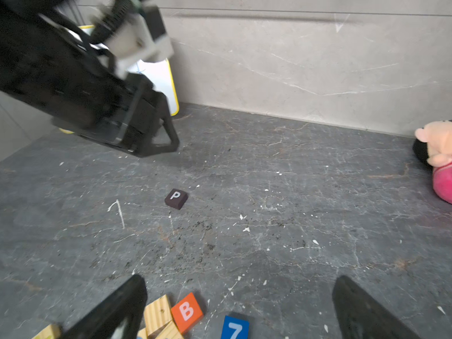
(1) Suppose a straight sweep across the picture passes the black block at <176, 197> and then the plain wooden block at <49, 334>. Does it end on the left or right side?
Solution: left
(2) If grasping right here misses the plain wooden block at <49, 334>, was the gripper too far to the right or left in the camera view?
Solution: right
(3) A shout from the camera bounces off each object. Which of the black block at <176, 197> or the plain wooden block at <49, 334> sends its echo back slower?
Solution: the black block
